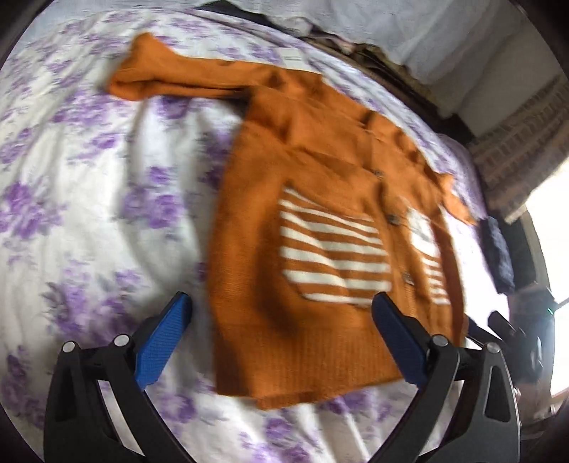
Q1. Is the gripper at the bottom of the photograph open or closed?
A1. Open

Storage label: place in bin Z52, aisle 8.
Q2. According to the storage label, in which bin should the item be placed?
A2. The item should be placed in bin Z52.

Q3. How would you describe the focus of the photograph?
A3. The photograph is somewhat soft, and fine details are not sharply rendered.

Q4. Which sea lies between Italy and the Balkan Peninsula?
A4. The Adriatic Sea lies between Italy and the Balkan Peninsula.

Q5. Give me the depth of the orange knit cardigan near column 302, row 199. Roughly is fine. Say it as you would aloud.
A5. fifteen centimetres

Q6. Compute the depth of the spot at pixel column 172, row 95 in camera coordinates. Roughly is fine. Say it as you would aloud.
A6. fifteen centimetres

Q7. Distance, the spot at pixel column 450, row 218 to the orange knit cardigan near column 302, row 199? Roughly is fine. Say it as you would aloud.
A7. thirty-five centimetres

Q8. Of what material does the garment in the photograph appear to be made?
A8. Knitted yarn or wool

